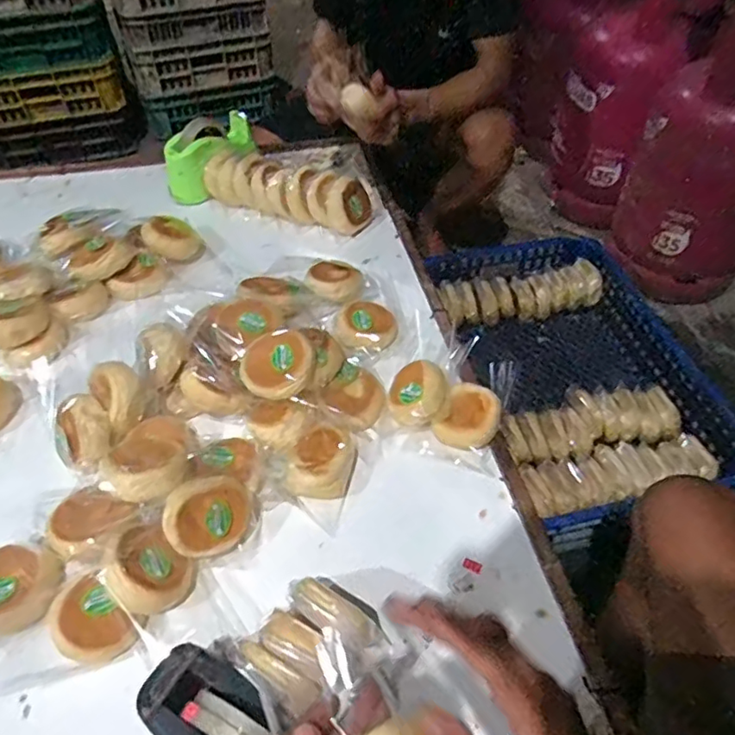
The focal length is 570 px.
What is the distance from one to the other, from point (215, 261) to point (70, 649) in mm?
592

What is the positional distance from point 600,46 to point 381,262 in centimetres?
70.0

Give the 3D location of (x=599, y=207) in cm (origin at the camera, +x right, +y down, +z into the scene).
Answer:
(59.8, -41.3, 148.0)

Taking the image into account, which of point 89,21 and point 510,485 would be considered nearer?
point 510,485

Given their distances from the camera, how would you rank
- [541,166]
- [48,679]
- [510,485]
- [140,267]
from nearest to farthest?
[48,679] < [510,485] < [140,267] < [541,166]

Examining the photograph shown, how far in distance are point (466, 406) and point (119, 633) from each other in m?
0.459

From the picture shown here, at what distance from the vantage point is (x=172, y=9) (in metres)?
1.485

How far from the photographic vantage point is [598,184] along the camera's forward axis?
1430mm

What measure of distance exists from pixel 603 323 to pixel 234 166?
2.584 feet

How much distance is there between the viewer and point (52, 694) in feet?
1.857

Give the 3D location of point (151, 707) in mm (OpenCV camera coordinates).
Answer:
(-178, 281, 473)

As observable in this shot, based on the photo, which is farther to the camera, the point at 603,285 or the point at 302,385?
the point at 603,285

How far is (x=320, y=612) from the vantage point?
1.762 feet

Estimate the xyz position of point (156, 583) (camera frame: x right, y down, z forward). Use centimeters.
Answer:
(-21.6, 22.1, 58.7)

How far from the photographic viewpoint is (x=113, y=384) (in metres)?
0.698

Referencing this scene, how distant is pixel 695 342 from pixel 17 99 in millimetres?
1745

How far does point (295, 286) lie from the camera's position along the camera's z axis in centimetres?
84.3

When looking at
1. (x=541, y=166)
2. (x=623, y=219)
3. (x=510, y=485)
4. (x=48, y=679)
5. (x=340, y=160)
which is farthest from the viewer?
(x=541, y=166)

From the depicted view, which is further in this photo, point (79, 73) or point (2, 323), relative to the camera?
point (79, 73)

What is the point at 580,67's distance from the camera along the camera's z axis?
1.254 metres

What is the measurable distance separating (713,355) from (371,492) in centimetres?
97.0

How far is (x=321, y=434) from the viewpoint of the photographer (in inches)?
27.79

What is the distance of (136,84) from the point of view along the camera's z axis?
1.541 metres
